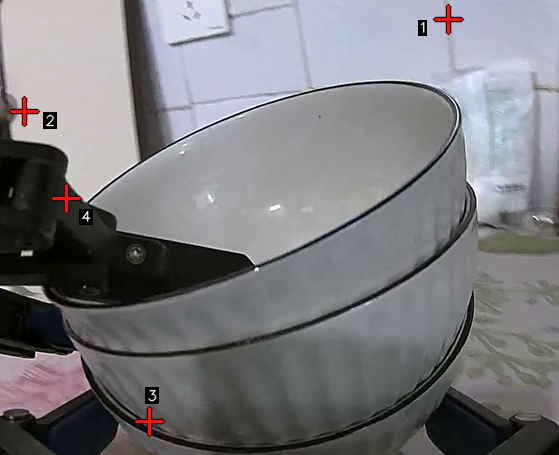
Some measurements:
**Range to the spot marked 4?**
Depth: 9.0 cm.

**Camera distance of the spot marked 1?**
I'd estimate 40.9 cm.

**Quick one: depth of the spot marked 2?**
I'd estimate 63.3 cm.

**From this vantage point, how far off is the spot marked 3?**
The depth is 9.4 cm.

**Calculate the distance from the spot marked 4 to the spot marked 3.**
About 5.0 cm apart.

